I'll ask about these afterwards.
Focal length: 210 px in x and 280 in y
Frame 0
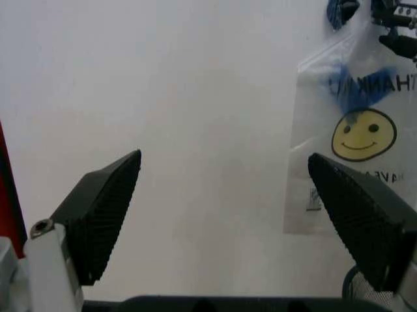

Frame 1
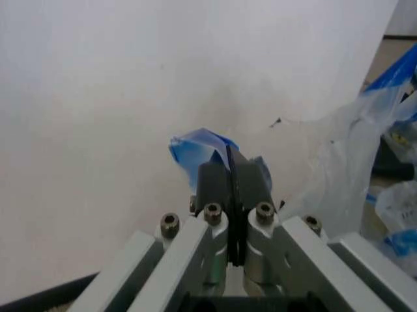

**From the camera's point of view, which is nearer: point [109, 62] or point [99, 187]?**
Point [109, 62].

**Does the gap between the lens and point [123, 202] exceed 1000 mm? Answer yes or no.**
No.

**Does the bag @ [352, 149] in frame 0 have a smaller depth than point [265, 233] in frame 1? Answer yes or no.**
No.

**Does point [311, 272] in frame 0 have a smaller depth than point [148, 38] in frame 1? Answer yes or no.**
No.

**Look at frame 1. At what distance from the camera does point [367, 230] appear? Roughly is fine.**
715 mm.

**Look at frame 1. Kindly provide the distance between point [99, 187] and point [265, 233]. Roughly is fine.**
382 mm.

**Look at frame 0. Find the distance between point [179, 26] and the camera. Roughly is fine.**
403 mm.

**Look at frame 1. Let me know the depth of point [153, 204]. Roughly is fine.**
464 mm.

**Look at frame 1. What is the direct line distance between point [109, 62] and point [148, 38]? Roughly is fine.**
64 mm.

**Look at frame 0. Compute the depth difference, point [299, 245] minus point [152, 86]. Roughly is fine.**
72 mm.

